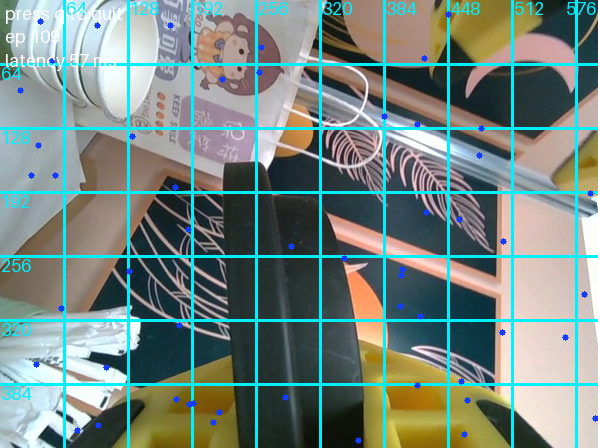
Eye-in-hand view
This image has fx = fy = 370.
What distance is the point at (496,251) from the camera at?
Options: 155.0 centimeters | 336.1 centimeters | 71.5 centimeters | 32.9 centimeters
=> 71.5 centimeters
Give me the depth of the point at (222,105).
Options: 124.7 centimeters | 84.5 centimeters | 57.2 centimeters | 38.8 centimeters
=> 38.8 centimeters
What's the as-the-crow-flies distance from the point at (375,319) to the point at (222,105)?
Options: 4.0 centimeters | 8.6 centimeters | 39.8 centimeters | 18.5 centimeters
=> 39.8 centimeters
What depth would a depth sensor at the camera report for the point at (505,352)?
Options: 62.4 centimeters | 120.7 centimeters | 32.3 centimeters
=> 62.4 centimeters
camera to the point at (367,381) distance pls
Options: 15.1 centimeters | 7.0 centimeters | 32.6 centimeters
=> 7.0 centimeters
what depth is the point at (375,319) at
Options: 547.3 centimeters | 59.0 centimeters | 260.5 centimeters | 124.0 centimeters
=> 59.0 centimeters
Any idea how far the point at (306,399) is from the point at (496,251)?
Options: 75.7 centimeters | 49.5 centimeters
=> 75.7 centimeters
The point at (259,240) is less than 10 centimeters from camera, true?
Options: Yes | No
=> Yes
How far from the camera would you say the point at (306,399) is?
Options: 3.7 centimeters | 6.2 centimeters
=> 6.2 centimeters
